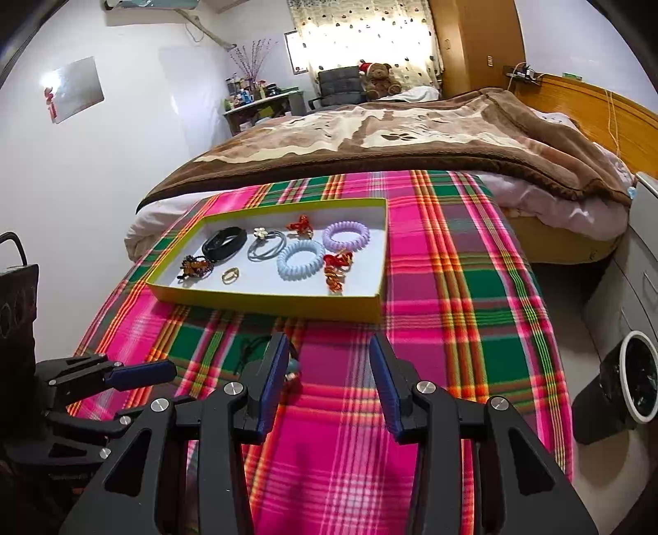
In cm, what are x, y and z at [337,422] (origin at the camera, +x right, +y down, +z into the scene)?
(0.7, 9.7, 14.8)

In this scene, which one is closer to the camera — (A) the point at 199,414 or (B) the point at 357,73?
(A) the point at 199,414

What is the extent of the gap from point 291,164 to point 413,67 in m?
2.307

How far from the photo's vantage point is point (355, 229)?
0.958ft

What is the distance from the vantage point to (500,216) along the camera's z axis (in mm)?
262

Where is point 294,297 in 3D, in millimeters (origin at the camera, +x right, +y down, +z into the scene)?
(-25, 16, 194)

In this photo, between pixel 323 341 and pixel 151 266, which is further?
pixel 151 266

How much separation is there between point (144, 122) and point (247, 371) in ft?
6.542

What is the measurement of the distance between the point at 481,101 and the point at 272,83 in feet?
6.668

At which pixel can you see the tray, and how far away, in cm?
(267, 302), 20.9 cm

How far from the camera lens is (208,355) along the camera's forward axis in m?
0.206

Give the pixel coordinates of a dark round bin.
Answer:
(633, 378)

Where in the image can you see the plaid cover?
(452, 288)

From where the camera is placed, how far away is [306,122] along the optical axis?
1309 millimetres

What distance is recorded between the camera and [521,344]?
15.1 cm

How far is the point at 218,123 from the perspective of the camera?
1972 millimetres

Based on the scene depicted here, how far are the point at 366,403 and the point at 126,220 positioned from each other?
1707mm

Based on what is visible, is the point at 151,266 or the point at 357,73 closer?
the point at 151,266

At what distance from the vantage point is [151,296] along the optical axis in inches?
11.41

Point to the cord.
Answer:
(251, 350)

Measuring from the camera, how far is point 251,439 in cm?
6.5
